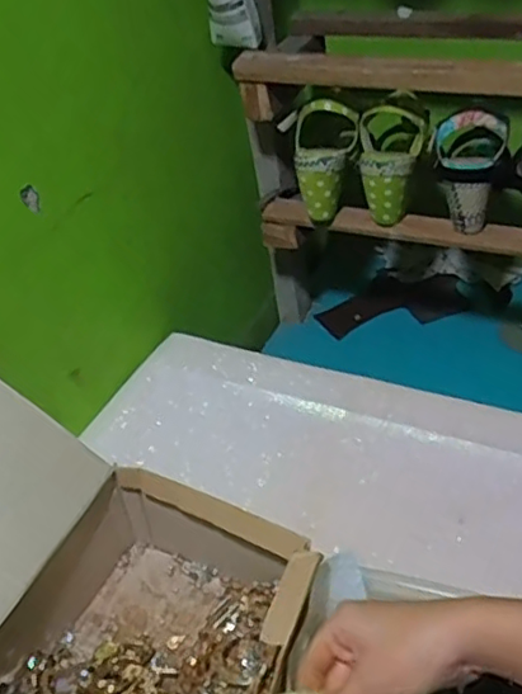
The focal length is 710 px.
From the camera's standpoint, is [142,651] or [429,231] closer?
[142,651]

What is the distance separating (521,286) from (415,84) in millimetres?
553

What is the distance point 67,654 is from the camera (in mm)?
620

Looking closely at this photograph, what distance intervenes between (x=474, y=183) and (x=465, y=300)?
1.309 ft

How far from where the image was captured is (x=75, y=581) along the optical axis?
647 millimetres

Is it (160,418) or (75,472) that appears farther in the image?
(160,418)

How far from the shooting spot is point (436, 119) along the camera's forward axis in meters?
0.820

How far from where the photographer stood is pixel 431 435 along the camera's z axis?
2.402 ft

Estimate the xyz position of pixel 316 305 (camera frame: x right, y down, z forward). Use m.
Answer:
(0.092, -0.069, 1.161)

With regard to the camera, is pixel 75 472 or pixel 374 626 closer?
pixel 374 626

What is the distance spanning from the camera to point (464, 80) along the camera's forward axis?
71.4 cm

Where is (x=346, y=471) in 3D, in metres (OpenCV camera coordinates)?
(0.087, 0.126, 0.727)

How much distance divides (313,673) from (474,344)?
70.0 cm

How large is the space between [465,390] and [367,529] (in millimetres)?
404

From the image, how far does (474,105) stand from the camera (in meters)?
0.760

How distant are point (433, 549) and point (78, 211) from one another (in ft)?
1.605

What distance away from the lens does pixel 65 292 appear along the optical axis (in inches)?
30.07

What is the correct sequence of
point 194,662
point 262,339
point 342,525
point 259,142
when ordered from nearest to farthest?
point 194,662, point 342,525, point 259,142, point 262,339

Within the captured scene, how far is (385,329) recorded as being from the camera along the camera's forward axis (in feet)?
3.588

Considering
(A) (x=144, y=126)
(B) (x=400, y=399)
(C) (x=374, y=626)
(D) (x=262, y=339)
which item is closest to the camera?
(C) (x=374, y=626)

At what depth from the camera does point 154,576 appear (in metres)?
0.664

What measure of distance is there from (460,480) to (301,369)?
0.741 feet

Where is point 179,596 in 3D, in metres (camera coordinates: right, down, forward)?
(-0.070, 0.218, 0.644)
